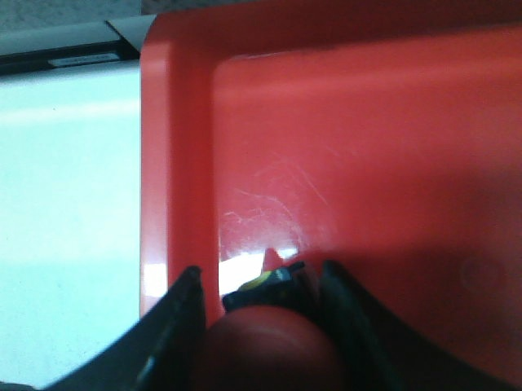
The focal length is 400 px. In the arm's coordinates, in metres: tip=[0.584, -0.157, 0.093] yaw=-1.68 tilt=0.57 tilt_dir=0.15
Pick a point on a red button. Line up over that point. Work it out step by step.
Red button: at (274, 349)
Going straight down, the gripper lands at: (268, 296)
Gap right in the image ≈ 0.005 m
Gap up in the image ≈ -0.010 m
Image right, in the arm's axes = (cos(yaw), sin(yaw)) = (cos(-1.68), sin(-1.68)) = (-0.109, -0.994)
Image up, in the arm's axes = (-sin(yaw), cos(yaw)) = (0.994, -0.109)
Move = gap right × image right + gap up × image up = 0.005 × (-0.109, -0.994) + (-0.010) × (0.994, -0.109) = (-0.010, -0.004) m
New position = tip + move = (0.584, -0.157) + (-0.010, -0.004) = (0.574, -0.161) m
Length of the move = √((-0.010)² + (-0.004)²) = 0.011 m
Lined up before the move (within 0.02 m)? 0.011 < 0.02, so yes
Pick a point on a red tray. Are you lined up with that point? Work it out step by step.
Red tray: at (367, 164)
Going straight down, the gripper lands at: (268, 296)
Gap right in the image ≈ 0.037 m
Gap up in the image ≈ 0.052 m
Image right, in the arm's axes = (cos(yaw), sin(yaw)) = (cos(-1.68), sin(-1.68)) = (-0.109, -0.994)
Image up, in the arm's axes = (-sin(yaw), cos(yaw)) = (0.994, -0.109)
Move = gap right × image right + gap up × image up = 0.037 × (-0.109, -0.994) + 0.052 × (0.994, -0.109) = (0.048, -0.042) m
New position = tip + move = (0.584, -0.157) + (0.048, -0.042) = (0.632, -0.199) m
Length of the move = √(0.048² + (-0.042)²) = 0.064 m
Lined up (within 0.02 m)? 0.064 ≥ 0.02, so no
